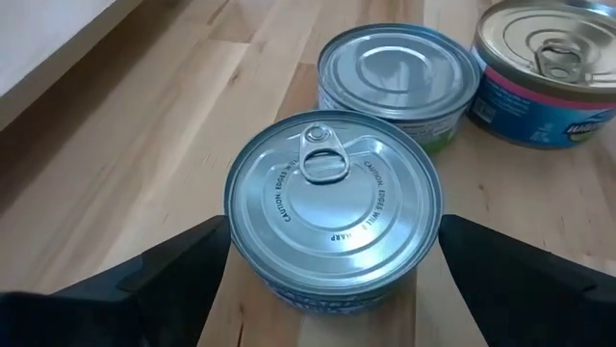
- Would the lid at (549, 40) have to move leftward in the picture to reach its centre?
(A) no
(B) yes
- (B) yes
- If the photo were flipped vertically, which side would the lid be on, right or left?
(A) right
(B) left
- (A) right
